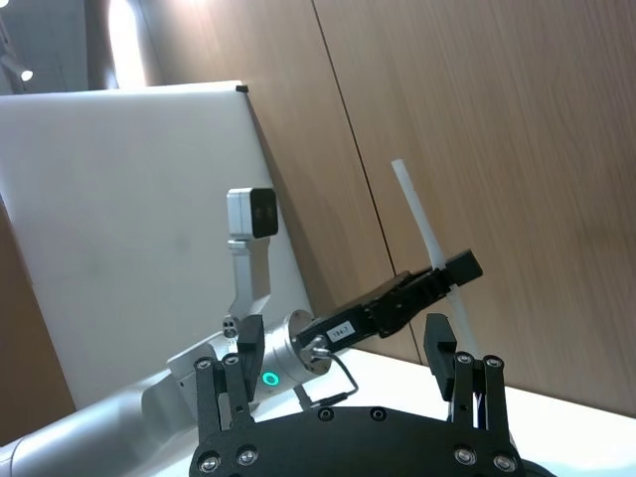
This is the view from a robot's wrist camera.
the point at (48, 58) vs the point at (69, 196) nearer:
the point at (69, 196)
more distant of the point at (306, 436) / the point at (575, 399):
the point at (575, 399)
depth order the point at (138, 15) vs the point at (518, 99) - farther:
the point at (138, 15)
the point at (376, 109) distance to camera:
620 mm
